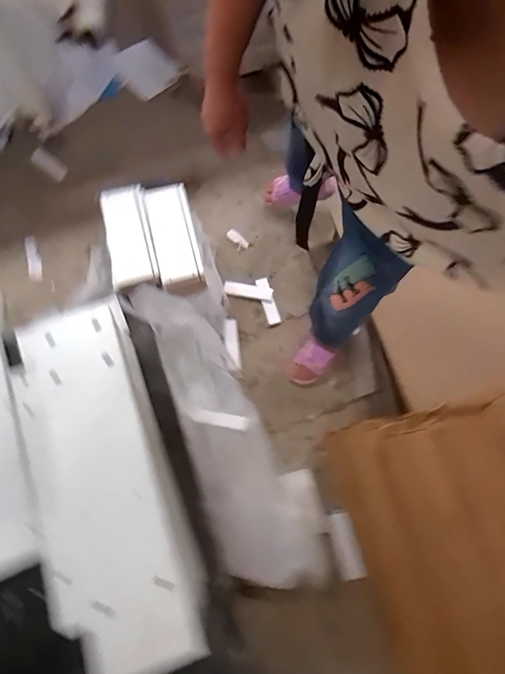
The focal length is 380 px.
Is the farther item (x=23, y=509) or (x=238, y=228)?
(x=238, y=228)

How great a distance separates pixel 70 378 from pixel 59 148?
3.203 ft

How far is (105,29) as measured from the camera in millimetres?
1636

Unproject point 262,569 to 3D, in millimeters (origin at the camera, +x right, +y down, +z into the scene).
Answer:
(25, 605, 988)

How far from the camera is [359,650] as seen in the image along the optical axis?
2.868ft

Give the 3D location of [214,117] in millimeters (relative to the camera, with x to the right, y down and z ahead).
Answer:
(-53, -307, 529)

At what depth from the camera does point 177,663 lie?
61.6 centimetres

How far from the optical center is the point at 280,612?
940mm

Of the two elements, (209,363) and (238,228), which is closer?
(209,363)

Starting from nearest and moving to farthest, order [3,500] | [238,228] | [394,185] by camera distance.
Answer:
[394,185] → [3,500] → [238,228]

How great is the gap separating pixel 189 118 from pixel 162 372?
102.8 centimetres

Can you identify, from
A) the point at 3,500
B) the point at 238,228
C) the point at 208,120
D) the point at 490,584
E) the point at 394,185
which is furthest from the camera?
the point at 238,228

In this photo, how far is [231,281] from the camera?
4.154 feet

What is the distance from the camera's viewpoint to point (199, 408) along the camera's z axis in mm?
1094

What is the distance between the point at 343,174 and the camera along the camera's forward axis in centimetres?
38.7

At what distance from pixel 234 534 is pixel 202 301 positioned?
2.206 ft

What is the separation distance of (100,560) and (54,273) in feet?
3.122

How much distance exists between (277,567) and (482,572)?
0.673 metres

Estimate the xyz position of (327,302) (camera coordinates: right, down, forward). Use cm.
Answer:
(17.1, -7.9, 86.8)

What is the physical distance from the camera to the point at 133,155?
1.466 meters

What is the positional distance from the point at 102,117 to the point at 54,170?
306mm

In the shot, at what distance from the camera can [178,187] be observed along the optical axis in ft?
3.700

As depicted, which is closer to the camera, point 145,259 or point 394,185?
point 394,185
